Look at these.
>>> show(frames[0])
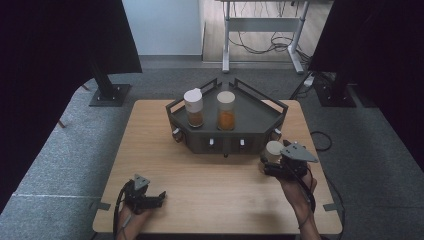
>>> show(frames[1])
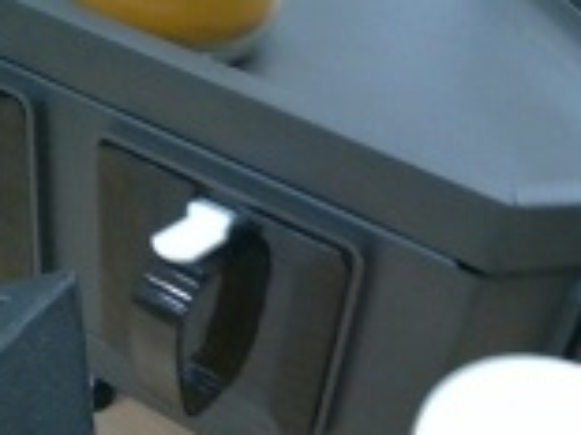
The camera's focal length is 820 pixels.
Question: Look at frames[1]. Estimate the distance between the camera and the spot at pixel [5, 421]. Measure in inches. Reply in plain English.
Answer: Looking through the camera, the spot at pixel [5, 421] is about 3.2 inches away.

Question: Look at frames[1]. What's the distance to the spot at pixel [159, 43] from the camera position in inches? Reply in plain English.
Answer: The spot at pixel [159, 43] appears at a camera distance of 8.6 inches.

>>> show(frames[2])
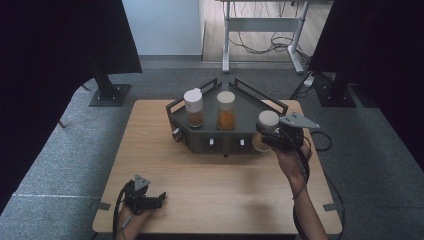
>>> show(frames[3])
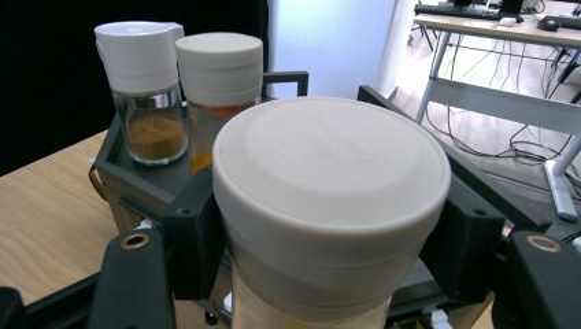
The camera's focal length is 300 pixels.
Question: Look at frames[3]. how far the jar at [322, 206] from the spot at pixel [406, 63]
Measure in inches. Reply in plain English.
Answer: The vector from the jar at [322, 206] to the spot at pixel [406, 63] has a length of 130.9 inches.

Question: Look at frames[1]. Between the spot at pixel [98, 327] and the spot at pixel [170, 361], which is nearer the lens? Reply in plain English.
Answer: The spot at pixel [170, 361] and the spot at pixel [98, 327] differ in depth, and the closer of them is the spot at pixel [170, 361].

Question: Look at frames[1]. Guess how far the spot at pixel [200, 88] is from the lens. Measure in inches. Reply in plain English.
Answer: The range from the camera to the spot at pixel [200, 88] is 8.3 inches.

